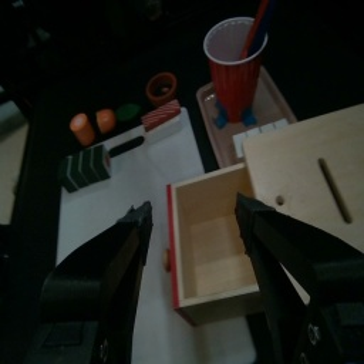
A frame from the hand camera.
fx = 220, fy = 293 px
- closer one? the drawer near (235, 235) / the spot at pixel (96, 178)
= drawer near (235, 235)
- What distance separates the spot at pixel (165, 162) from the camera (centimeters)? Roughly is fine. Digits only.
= 46
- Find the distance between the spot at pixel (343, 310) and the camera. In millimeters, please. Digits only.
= 71
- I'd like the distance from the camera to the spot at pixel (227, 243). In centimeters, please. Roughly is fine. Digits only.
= 35
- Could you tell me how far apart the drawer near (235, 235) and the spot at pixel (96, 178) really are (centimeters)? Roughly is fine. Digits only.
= 29
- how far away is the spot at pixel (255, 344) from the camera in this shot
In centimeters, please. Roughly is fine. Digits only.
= 28
